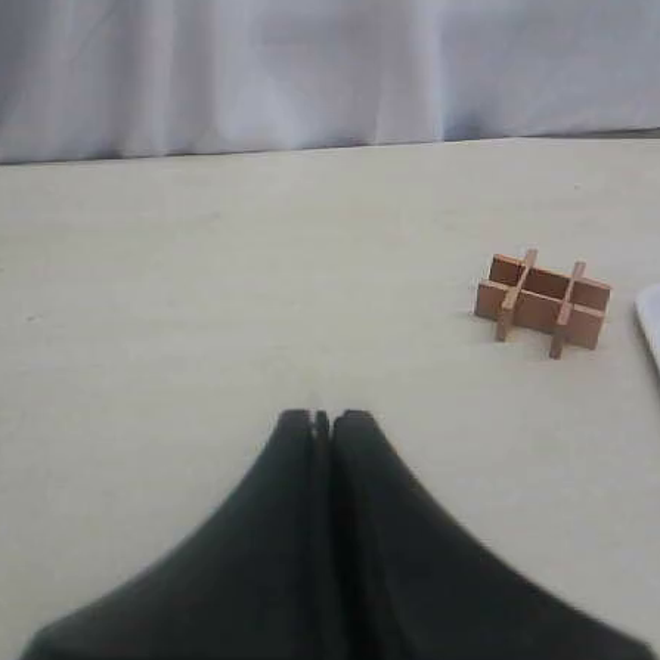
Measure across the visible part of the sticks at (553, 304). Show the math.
Real span ≈ 7.6 cm
Edges: (479, 282), (603, 320)
Apparent span = √((603 − 479)² + (320 − 282)²) = 130 px
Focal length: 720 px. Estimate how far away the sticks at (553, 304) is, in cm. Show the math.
Distance = focal length × real span / apparent span = 720 × 7.6 / 130 = 42.1 cm
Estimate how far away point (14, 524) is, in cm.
32.2
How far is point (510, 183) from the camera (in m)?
0.607
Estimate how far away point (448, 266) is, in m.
0.499
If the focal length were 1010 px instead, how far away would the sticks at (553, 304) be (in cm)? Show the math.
Distance = focal length × real span / apparent span = 1010 × 7.6 / 130 = 59.0 cm
